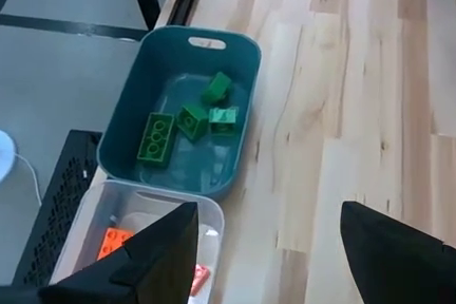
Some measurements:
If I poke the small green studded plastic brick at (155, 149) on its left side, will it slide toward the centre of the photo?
Yes
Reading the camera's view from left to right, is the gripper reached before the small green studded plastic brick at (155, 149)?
No
